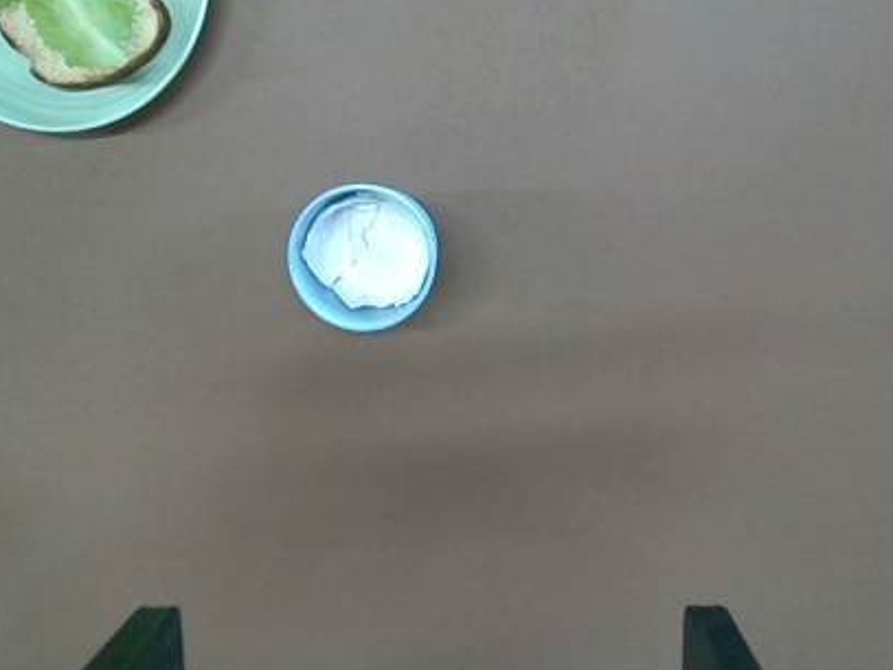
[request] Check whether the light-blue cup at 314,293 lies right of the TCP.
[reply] no
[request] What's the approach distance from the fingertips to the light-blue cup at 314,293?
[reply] About 33.6 centimetres.
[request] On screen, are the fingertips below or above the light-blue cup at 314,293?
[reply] Below.
